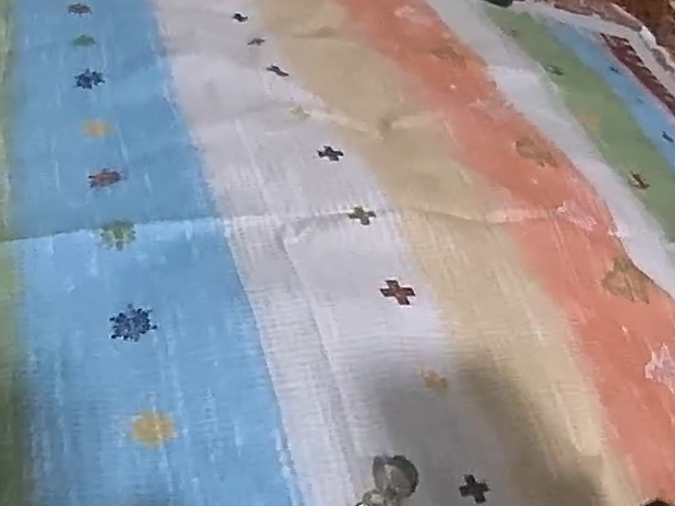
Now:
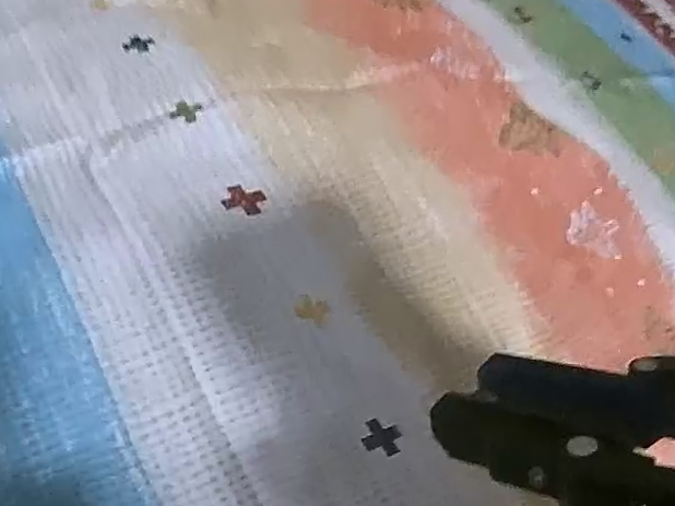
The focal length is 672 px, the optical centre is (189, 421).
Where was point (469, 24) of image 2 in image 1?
[593, 183]
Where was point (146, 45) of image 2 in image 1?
[336, 156]
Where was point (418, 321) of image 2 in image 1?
[515, 408]
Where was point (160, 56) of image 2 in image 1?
[344, 166]
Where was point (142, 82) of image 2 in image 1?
[329, 184]
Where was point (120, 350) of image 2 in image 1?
[289, 379]
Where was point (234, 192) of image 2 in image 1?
[391, 285]
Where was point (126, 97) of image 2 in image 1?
[315, 193]
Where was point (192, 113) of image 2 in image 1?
[366, 217]
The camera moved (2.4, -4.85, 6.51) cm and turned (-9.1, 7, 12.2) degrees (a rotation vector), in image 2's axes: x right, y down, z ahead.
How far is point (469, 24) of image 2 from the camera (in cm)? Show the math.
In image 1: (593, 183)
Lens distortion: too large to triangulate
Depth by eye ≈ 37.3 cm
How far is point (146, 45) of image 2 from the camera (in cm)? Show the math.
In image 1: (336, 156)
Lens distortion: too large to triangulate
Depth by eye ≈ 31.5 cm
